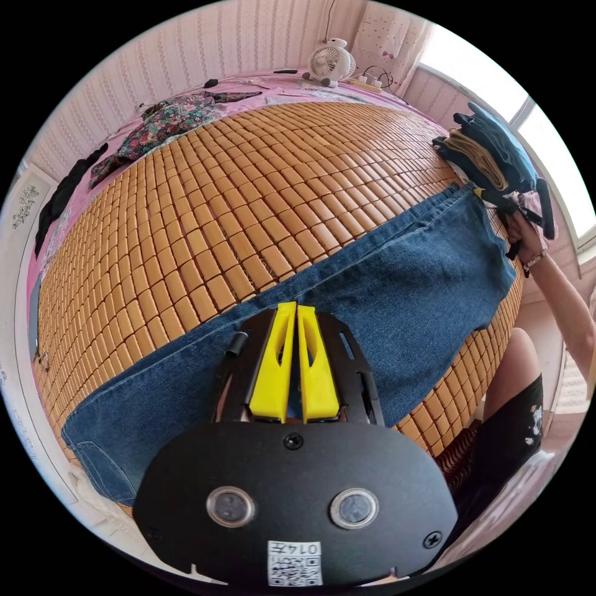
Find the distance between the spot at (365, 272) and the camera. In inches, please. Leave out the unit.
7.9
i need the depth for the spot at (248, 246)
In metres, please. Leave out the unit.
0.208
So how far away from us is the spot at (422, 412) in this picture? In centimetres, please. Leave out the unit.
17.8
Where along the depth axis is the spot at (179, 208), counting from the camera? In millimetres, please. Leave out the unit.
211
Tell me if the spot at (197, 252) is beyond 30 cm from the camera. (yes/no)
no
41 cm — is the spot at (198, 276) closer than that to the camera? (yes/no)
yes
